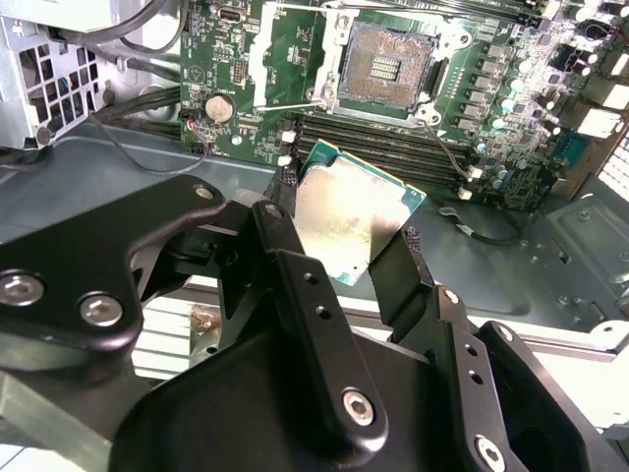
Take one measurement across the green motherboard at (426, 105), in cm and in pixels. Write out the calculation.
Real span ≈ 29.7 cm
Endpoints: (182, 105), (607, 105)
Span in the image = 607 - 182 = 425 px
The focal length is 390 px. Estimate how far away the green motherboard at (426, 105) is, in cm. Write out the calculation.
Distance = focal length * real span / span in the image = 390 * 29.7 / 425 = 27.3 cm
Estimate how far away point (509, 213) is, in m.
0.314
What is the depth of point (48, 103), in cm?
23.6
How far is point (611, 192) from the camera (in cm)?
26.1
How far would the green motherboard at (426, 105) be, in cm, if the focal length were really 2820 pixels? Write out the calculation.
Distance = focal length * real span / span in the image = 2820 * 29.7 / 425 = 197.1 cm
